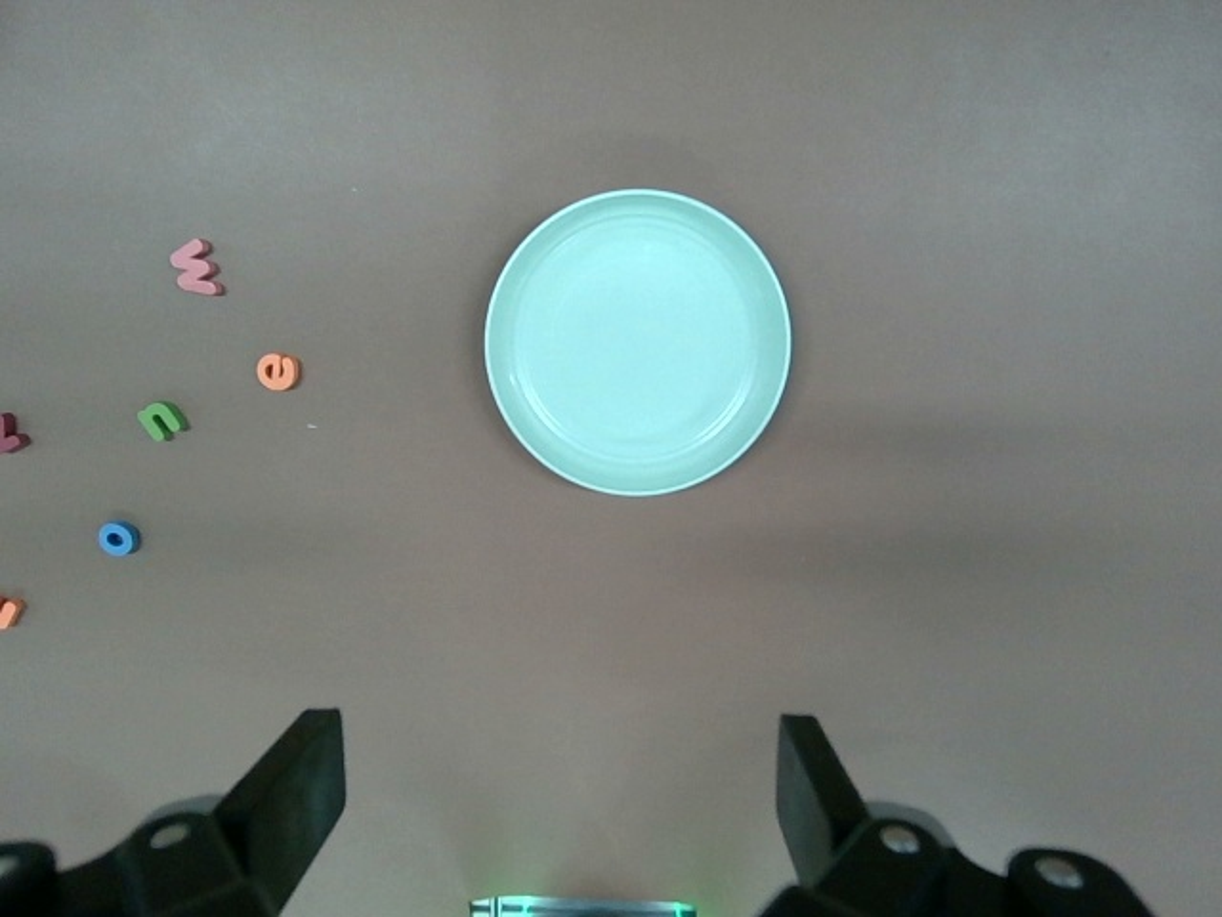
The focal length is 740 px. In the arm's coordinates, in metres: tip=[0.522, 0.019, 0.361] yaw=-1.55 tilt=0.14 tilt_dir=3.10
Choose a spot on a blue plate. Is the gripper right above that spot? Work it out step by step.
Blue plate: pixel (638, 329)
Where the gripper would land: (599, 416)
Offset right in the image ≈ 0.027 m
Offset up in the image ≈ 0.058 m
Image right, in the arm's axes = (cos(yaw), sin(yaw)) = (cos(-1.55), sin(-1.55)) = (0.021, -1.000)
Image up, in the arm's axes = (-sin(yaw), cos(yaw)) = (1.000, 0.021)
Move = offset right · image right + offset up · image up = 0.027 · (0.021, -1.000) + 0.058 · (1.000, 0.021) = (0.059, -0.026) m
New position = tip + move = (0.522, 0.019) + (0.059, -0.026) = (0.581, -0.007) m
Length of the move = √(0.059² + (-0.026)²) = 0.064 m
Lined up (within 0.02 m)? 0.064 ≥ 0.02, so no
